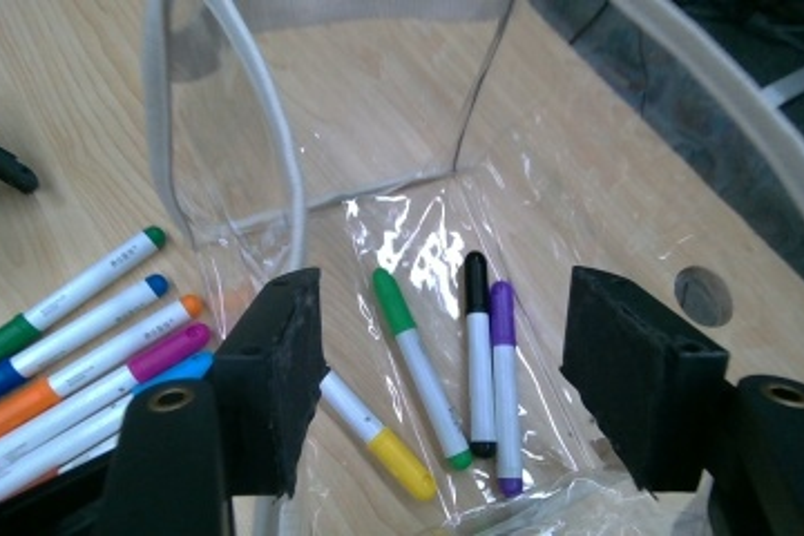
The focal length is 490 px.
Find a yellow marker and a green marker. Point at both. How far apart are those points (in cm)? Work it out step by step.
Yellow marker: pixel (389, 450), depth ≈ 27.9 cm
Green marker: pixel (445, 418), depth ≈ 29.2 cm
Gap across the image ≈ 3.6 cm
Depth gap = 29.2 - 27.9 = 1.3 cm
Total distance = √(gap across the image² + depth gap²) = √(3.6² + 1.3²) = 3.8 cm
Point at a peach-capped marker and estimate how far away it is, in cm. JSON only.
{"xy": [50, 387], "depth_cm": 26.6}
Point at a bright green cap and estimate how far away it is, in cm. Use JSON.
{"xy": [391, 302], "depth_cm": 31.3}
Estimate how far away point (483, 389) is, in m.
0.30
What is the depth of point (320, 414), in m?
0.29
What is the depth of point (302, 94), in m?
0.39
